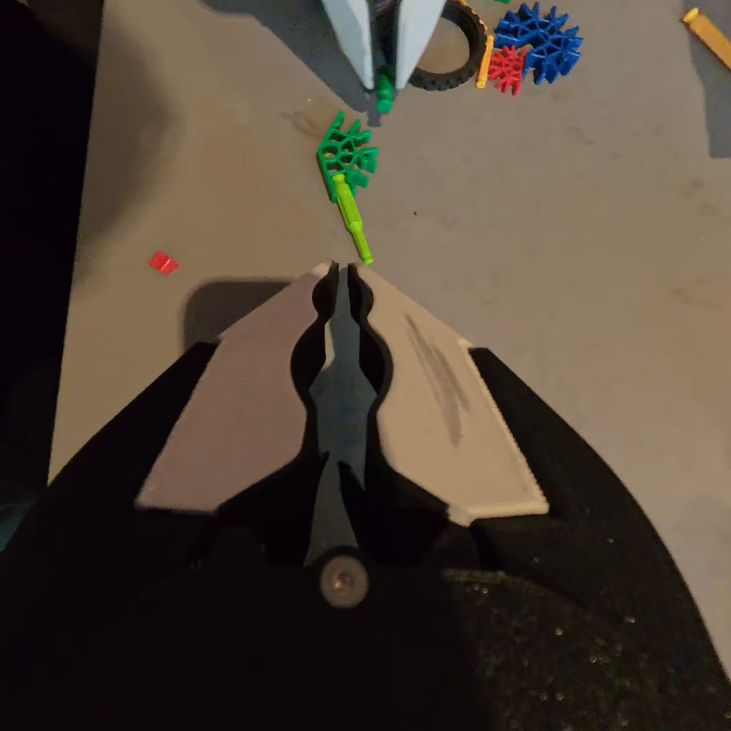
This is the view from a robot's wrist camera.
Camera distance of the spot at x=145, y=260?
Approx. 151 mm.
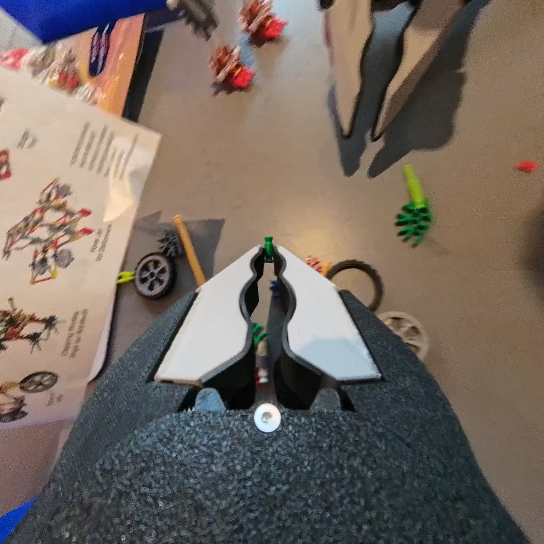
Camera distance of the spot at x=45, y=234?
Approx. 115 mm.
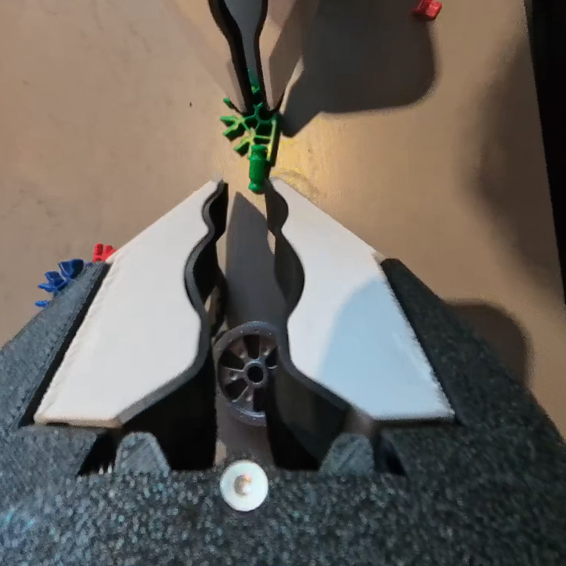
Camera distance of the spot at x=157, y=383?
Approx. 69 mm.
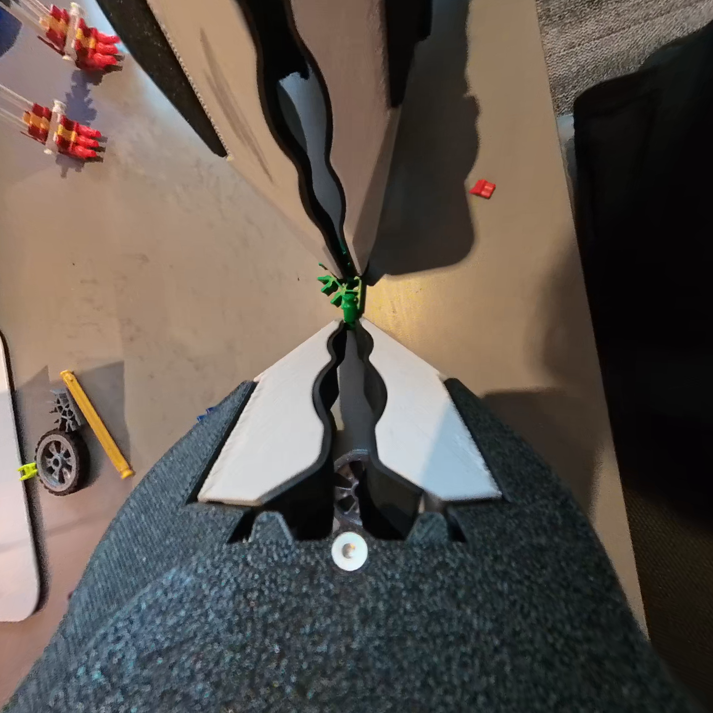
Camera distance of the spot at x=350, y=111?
Approx. 95 mm.
